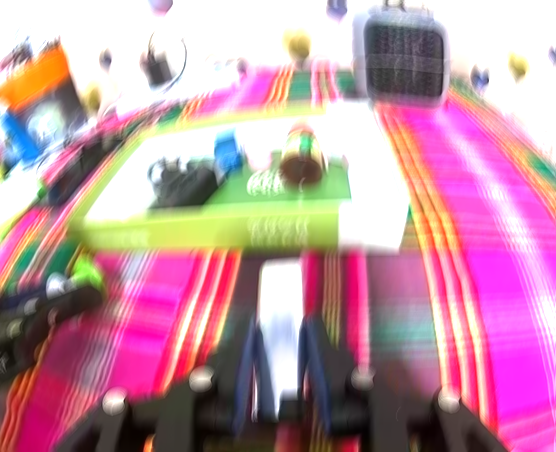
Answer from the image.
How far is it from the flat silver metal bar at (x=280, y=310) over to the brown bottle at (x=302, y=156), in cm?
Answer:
11.5
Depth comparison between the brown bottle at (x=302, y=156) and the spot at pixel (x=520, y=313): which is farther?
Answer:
brown bottle at (x=302, y=156)
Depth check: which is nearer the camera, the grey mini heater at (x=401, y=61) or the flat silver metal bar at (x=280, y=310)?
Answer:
flat silver metal bar
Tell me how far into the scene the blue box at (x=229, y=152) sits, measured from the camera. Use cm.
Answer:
24.5
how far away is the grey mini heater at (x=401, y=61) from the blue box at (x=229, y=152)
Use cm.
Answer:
21.7
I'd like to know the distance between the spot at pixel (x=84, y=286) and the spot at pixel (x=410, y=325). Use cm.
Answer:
17.7
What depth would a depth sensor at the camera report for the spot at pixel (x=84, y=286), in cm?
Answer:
13.3
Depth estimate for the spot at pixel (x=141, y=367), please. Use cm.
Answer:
13.0
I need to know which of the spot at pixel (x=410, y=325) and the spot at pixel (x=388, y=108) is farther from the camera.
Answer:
spot at pixel (x=388, y=108)
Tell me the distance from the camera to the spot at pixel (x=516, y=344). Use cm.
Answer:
10.4
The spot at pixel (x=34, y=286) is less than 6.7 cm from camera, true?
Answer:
No
